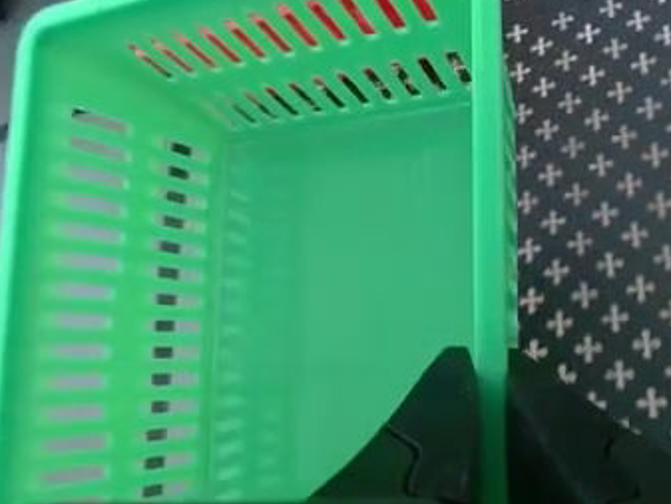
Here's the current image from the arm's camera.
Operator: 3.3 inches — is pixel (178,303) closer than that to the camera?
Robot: No
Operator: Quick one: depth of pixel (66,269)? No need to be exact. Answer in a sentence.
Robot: The z-distance from the camera to pixel (66,269) is 7 inches.
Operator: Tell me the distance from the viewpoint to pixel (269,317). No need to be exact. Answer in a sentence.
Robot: The range from the camera to pixel (269,317) is 7 inches.
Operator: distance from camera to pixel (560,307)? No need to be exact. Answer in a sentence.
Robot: The camera is separated from pixel (560,307) by 7 inches.
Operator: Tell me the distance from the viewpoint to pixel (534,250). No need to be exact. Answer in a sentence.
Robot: Along the camera's viewing axis, pixel (534,250) is 7 inches out.
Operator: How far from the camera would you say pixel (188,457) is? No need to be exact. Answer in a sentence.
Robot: The distance from the camera to pixel (188,457) comes out to 7 inches.
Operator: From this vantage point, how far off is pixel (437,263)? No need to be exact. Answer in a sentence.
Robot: The estimated depth of pixel (437,263) from the camera is 6 inches.
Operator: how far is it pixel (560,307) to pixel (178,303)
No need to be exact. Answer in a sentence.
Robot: The actual distance between pixel (560,307) and pixel (178,303) is close to 4 inches.
